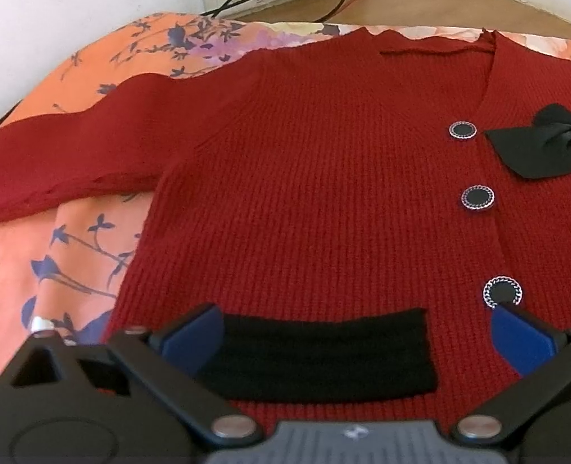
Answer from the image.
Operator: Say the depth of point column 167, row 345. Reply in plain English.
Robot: Point column 167, row 345 sits 10.3 cm from the camera.
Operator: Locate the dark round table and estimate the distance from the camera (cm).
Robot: I can't see the dark round table here.
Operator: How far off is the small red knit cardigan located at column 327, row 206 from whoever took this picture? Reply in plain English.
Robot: The depth of the small red knit cardigan located at column 327, row 206 is 26.7 cm.
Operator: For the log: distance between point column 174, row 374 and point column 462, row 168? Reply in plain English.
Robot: The straight-line distance between point column 174, row 374 and point column 462, row 168 is 25.7 cm.
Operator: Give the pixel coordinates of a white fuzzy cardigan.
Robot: I can't spot any white fuzzy cardigan.
